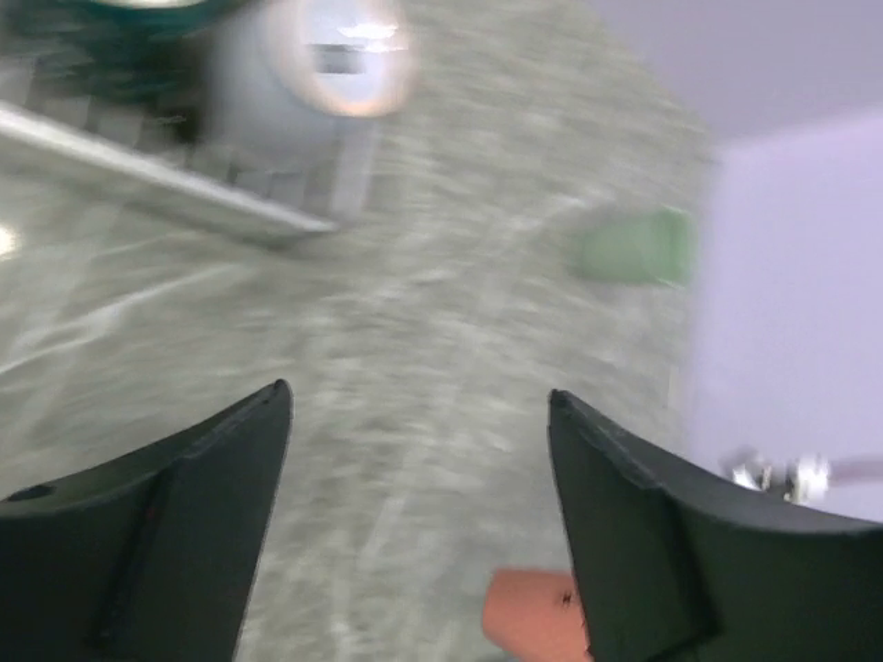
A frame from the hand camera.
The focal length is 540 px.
How far does the pale cup at (311,76) sit from the gripper fingertips? -> approx 0.172 meters
how far left or right do the fingers have to go to be in line with the orange-red cup at (536,618) -> 0.065 meters right or so.
